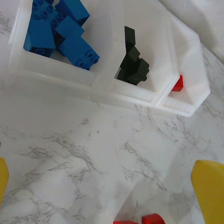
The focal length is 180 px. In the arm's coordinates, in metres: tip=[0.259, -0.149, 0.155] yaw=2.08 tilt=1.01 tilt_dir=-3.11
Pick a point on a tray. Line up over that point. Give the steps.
Tray: at (89, 86)
Spot straight below the gripper: (24, 170)
Gap right in the picture: about 0.061 m
Gap up in the picture: about 0.111 m
Picture right, in the arm's axes = (cos(yaw), sin(yaw)) = (cos(2.08), sin(2.08)) = (-0.487, 0.873)
Picture up, in the arm's axes = (-sin(yaw), cos(yaw)) = (-0.873, -0.487)
Move = gap right * picture right + gap up * picture up = 0.061 * (-0.487, 0.873) + 0.111 * (-0.873, -0.487) = (-0.127, -0.001) m
New position = tip + move = (0.259, -0.149) + (-0.127, -0.001) = (0.132, -0.150) m
Distance to move = sqrt((-0.127)^2 + (-0.001)^2) = 0.127 m
Already lined up (within 0.02 m)? 0.127 >= 0.02, so no
